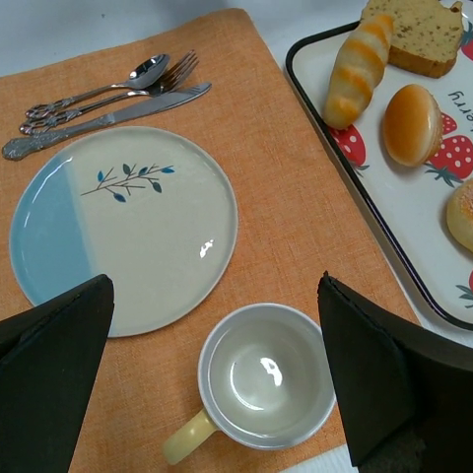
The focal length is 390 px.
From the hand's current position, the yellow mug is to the right.
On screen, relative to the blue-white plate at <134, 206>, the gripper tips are lower.
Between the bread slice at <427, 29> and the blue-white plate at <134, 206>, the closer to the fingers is the blue-white plate.
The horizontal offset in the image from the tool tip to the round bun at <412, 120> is 17.5 centimeters right.
